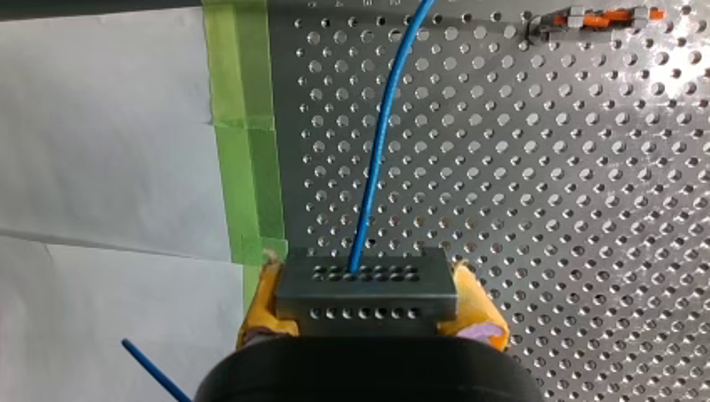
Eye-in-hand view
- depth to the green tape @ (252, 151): 406 millimetres
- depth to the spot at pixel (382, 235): 412 millimetres
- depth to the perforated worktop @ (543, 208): 383 millimetres
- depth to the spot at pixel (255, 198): 419 millimetres
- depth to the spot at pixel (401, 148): 387 millimetres
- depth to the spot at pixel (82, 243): 468 millimetres
